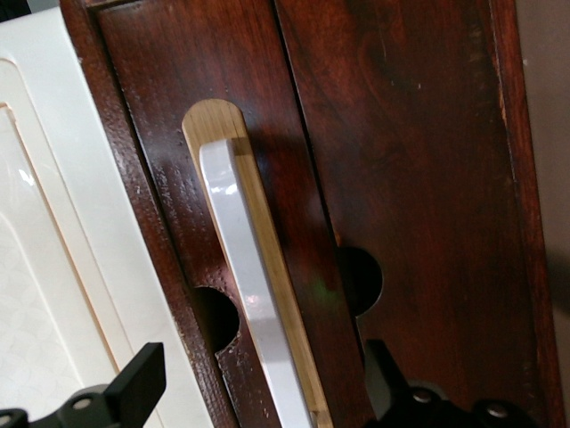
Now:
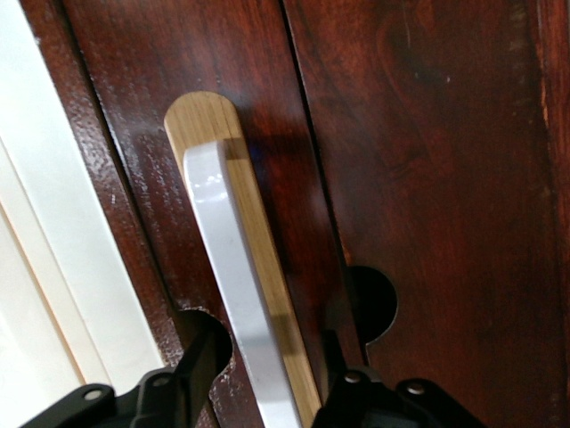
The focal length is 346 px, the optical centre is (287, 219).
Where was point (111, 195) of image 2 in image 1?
[137, 187]
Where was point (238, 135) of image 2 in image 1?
[243, 135]
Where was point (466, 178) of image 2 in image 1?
[438, 170]
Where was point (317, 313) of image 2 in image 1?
[313, 289]
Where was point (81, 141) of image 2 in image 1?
[112, 141]
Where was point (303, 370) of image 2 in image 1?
[301, 340]
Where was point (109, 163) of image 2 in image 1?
[135, 160]
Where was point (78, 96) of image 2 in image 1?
[111, 104]
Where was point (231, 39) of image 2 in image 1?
[237, 56]
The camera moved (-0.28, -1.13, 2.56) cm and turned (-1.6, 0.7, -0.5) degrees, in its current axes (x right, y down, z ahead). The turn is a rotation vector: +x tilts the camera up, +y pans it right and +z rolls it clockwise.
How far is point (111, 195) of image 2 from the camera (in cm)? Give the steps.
Same point in image 1: (137, 187)
Lens distortion: small
Corrected for the turn = (137, 187) rotated by (1.6, -0.7, 0.5) degrees = (132, 176)
Shift in x = 132 - 111 = 21 px
Pixels from centre = 132 - 287 = -155 px
Depth = (focal length * move right - pixels from centre * move ahead) / shift = (346 * (-0.28) - (-155) * 2.56) / 21 = (-96.88 - (-396.8)) / 21 = 299.92 / 21 = 14.3 cm
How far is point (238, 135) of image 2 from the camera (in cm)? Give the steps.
Same point in image 1: (243, 135)
Lens distortion: small
Corrected for the turn = (243, 135) rotated by (1.6, -0.7, 0.5) degrees = (239, 124)
Shift in y = 124 - 135 = -11 px
Pixels from centre = 124 - 219 = -95 px
Depth = (focal length * move down - pixels from centre * move ahead) / shift = (346 * (-1.13) - (-95) * 2.56) / (-11) = (-390.98 - (-243.2)) / (-11) = -147.78 / (-11) = 13.4 cm
